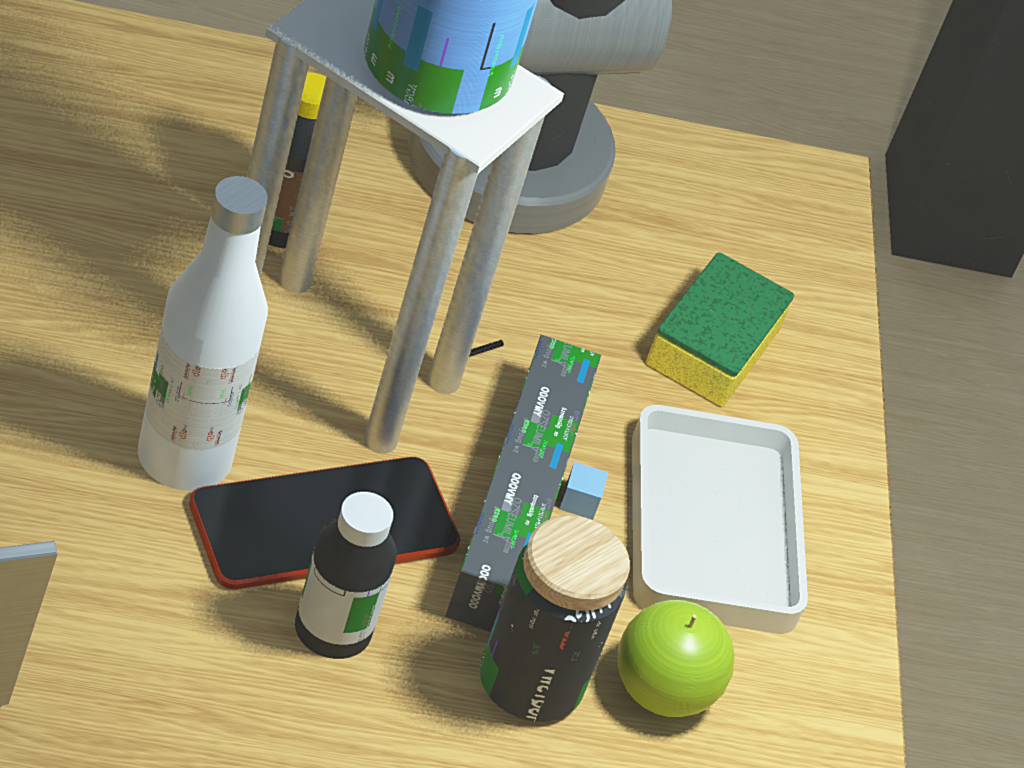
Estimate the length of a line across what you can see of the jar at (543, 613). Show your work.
Actual size ≈ 6.4 cm
Endpoints: (503, 597), (606, 639)
Size in pixels = √((606 − 503)² + (639 − 597)²) = 111 px
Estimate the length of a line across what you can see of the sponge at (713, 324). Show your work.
Actual size ≈ 6.7 cm
Endpoints: (676, 304), (762, 352)
Size in pixels = √((762 − 676)² + (352 − 304)²) = 98 px
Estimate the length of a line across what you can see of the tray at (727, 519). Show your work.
Actual size ≈ 11.2 cm
Endpoints: (633, 519), (802, 519)
Size in pixels = 802 − 633 = 169 px
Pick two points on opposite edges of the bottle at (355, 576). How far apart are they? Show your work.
Actual size ≈ 4.7 cm
Endpoints: (310, 563), (387, 586)
Size in pixels = √((387 − 310)² + (586 − 563)²) = 80 px
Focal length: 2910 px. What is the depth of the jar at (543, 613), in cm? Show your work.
Depth = focal length × actual size / size in pixels = 2910 × 6.4 / 111 = 167.8 cm
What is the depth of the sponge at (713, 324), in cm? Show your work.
Depth = focal length × actual size / size in pixels = 2910 × 6.7 / 98 = 198.9 cm
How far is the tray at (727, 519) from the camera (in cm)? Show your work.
Depth = focal length × actual size / size in pixels = 2910 × 11.2 / 169 = 192.9 cm
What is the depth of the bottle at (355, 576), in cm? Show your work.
Depth = focal length × actual size / size in pixels = 2910 × 4.7 / 80 = 171.0 cm
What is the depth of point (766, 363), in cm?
198.7
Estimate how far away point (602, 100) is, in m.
3.39
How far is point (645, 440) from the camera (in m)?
1.89
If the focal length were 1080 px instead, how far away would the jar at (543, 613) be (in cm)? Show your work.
Depth = focal length × actual size / size in pixels = 1080 × 6.4 / 111 = 62.3 cm
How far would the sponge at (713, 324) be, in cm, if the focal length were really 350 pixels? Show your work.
Depth = focal length × actual size / size in pixels = 350 × 6.7 / 98 = 23.9 cm
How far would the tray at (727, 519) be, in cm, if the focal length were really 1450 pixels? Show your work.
Depth = focal length × actual size / size in pixels = 1450 × 11.2 / 169 = 96.1 cm
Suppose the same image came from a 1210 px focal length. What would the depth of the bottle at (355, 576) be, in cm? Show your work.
Depth = focal length × actual size / size in pixels = 1210 × 4.7 / 80 = 71.1 cm
